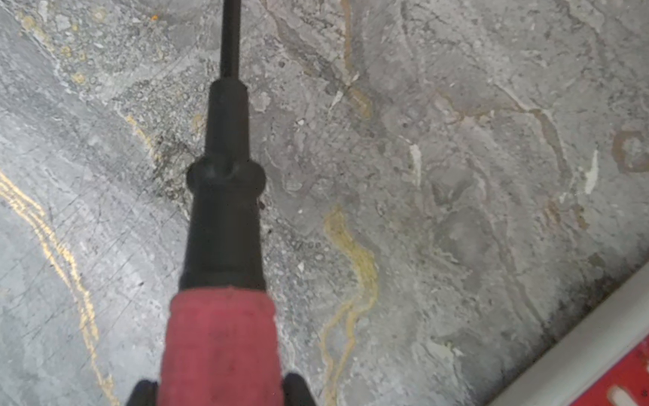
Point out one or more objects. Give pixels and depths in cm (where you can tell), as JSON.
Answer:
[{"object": "bench", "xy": [544, 111], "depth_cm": 17.5}, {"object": "screwdriver", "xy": [226, 175]}]

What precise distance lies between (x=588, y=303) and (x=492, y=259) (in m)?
0.03

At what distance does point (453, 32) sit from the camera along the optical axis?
0.16 metres

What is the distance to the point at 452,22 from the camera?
16.3 cm

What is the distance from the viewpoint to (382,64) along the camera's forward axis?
162mm

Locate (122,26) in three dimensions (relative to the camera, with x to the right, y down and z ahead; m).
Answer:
(-0.063, -0.052, 0.144)

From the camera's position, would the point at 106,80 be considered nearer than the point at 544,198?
Yes

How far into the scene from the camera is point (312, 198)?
0.550 feet

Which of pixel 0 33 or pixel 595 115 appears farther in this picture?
pixel 595 115

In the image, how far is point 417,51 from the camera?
163mm

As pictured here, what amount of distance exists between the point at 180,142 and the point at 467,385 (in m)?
0.12

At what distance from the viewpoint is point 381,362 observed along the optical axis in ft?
0.60

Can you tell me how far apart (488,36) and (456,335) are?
9.1 cm

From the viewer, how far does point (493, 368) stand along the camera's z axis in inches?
7.52

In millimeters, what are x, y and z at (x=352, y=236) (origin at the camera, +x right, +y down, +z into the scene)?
(7, 9, 173)

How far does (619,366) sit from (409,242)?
65 mm

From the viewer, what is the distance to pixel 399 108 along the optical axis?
16.6cm
